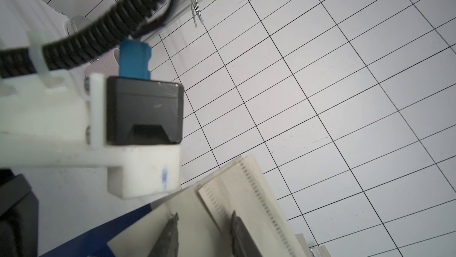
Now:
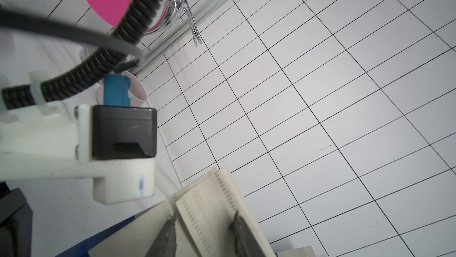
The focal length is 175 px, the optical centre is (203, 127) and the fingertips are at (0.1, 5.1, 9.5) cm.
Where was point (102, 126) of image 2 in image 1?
[119, 103]
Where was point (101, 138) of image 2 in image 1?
[118, 119]
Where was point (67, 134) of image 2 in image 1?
[75, 112]
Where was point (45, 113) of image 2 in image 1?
[48, 84]
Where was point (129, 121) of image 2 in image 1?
[152, 99]
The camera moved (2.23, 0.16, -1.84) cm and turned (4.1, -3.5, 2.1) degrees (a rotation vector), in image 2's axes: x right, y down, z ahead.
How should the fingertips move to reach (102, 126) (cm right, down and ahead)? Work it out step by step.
In image 1: (119, 103)
Lens distortion: small
Without the rotation = (119, 103) rotated by (-4.1, 3.5, -2.1) degrees = (132, 119)
Disparity in x = 132 − 102 = 30 px
Pixels from centre = 132 − 203 = -71 px
Depth = (focal length × move right − pixels from centre × move ahead) / disparity = (175 × 2.23 − (-71) × (-1.84)) / 30 = (390.25 − 130.64) / 30 = 259.61 / 30 = 8.7 cm
Right of the camera = (x − centre x) × depth / focal length = (102 − 203) × 8.7 / 175 = -5.0 cm
Down from the camera = (y − centre y) × depth / focal length = (126 − 127) × 8.7 / 175 = 0.0 cm
From the fingertips = (right, down, depth) − fingertips = (-5.0, 0.0, 8.7) − (0.1, 5.1, 9.5) = (-5.1, -5.1, -0.8) cm
Between the fingers? no
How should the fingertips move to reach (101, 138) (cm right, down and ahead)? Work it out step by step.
In image 1: (118, 119)
Lens distortion: small
Without the rotation = (118, 119) rotated by (-4.1, 3.5, -2.1) degrees = (131, 134)
Disparity in x = 131 − 101 = 30 px
Pixels from centre = 131 − 203 = -72 px
Depth = (focal length × move right − pixels from centre × move ahead) / disparity = (175 × 2.23 − (-72) × (-1.84)) / 30 = (390.25 − 132.48) / 30 = 257.77 / 30 = 8.6 cm
Right of the camera = (x − centre x) × depth / focal length = (101 − 203) × 8.6 / 175 = -5.0 cm
Down from the camera = (y − centre y) × depth / focal length = (138 − 127) × 8.6 / 175 = 0.5 cm
From the fingertips = (right, down, depth) − fingertips = (-5.0, 0.5, 8.6) − (0.1, 5.1, 9.5) = (-5.1, -4.6, -0.9) cm
Between the fingers? no
